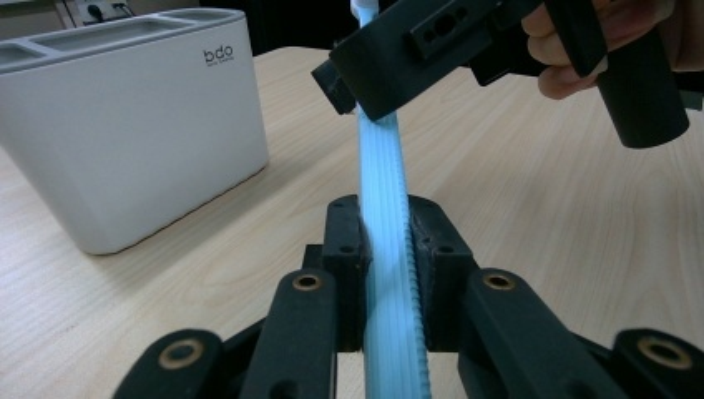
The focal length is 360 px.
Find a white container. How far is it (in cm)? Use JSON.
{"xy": [133, 137], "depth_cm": 19.6}
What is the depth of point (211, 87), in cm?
22.1
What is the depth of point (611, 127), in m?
0.312
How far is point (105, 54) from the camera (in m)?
0.171
